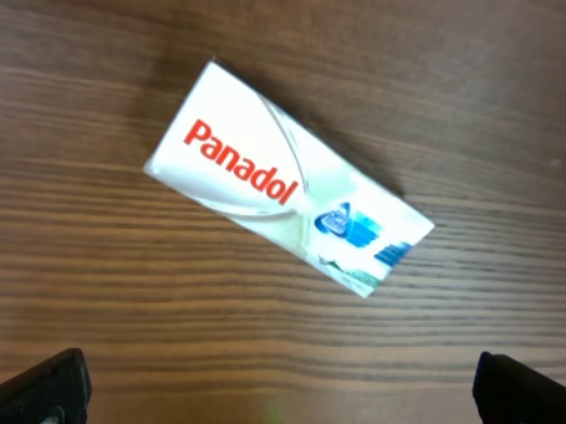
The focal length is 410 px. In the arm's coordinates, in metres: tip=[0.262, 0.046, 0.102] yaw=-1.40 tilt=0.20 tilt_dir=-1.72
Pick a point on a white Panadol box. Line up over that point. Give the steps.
White Panadol box: at (239, 157)
Spot straight below the gripper: (254, 209)
Error right in the image ≈ -0.005 m
Error up in the image ≈ 0.023 m
Image right, in the arm's axes = (cos(yaw), sin(yaw)) = (cos(-1.40), sin(-1.40)) = (0.170, -0.985)
Image up, in the arm's axes = (-sin(yaw), cos(yaw)) = (0.985, 0.170)
Move = error right * image right + error up * image up = -0.005 * (0.170, -0.985) + 0.023 * (0.985, 0.170) = (0.022, 0.009) m
Target = tip + move = (0.262, 0.046) + (0.022, 0.009) = (0.284, 0.055) m
Distance to move = sqrt(0.022^2 + 0.009^2) = 0.024 m
Lined up already (within 0.02 m)? 0.024 >= 0.02, so no
